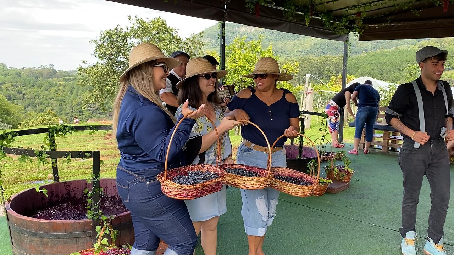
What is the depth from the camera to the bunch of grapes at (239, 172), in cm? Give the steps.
Edge pixels: (224, 168), (259, 175)
Physical span across the view ≈ 23.8 cm
Span in the image = √((259 - 224)² + (175 - 168)²) = 36 px
Focal length ≈ 320 px
Depth = focal length · physical span / span in the image = 320 · 23.8 / 36 = 211.6 cm
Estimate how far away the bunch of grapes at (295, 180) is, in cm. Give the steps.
Edge pixels: (273, 178), (313, 182)
Physical span across the view ≈ 27.2 cm
Span in the image = √((313 - 273)² + (182 - 178)²) = 40 px
Depth = focal length · physical span / span in the image = 320 · 27.2 / 40 = 217.6 cm
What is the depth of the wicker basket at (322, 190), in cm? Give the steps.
Edge pixels: (312, 194), (329, 183)
Physical span across the view ≈ 23.9 cm
Span in the image = √((329 - 312)² + (194 - 183)²) = 20 px
Depth = focal length · physical span / span in the image = 320 · 23.9 / 20 = 382.4 cm
